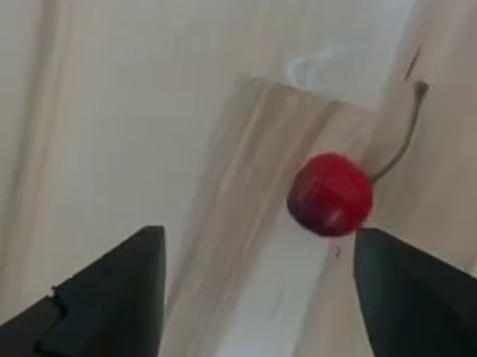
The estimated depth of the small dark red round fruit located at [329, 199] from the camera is 14.7 cm.
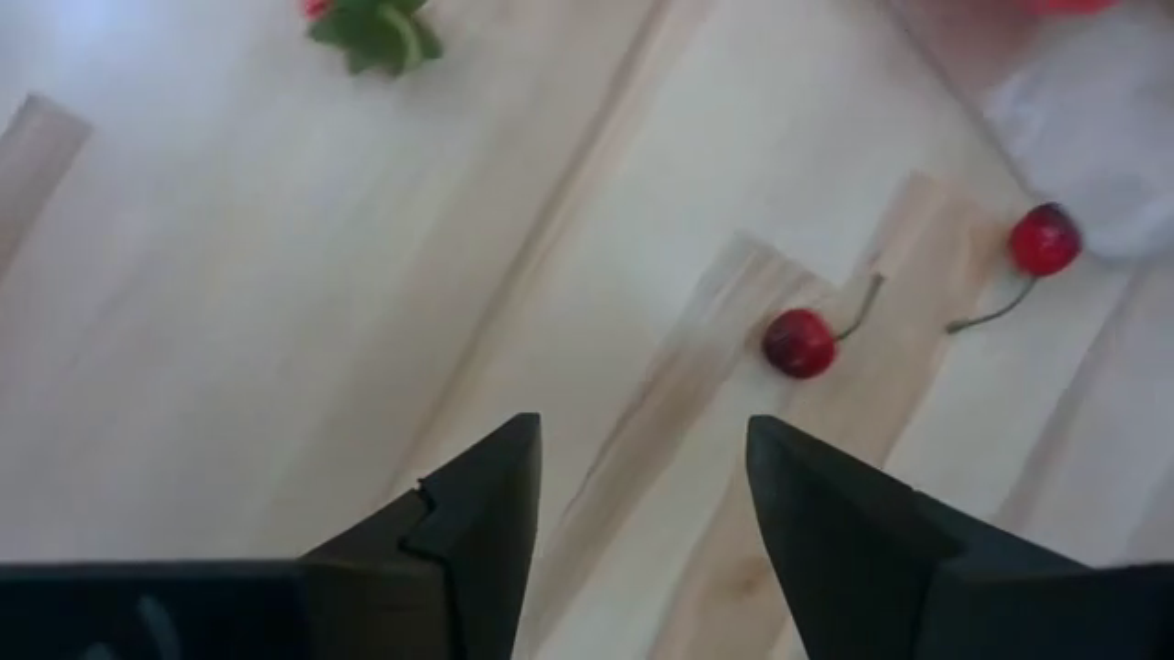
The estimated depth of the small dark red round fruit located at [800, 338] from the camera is 18.5 cm.
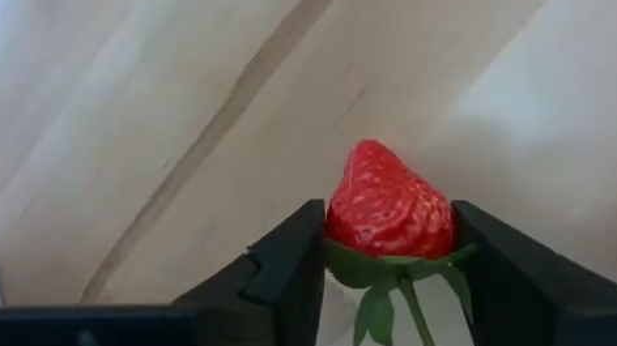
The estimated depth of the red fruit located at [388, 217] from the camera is 9.2 cm.
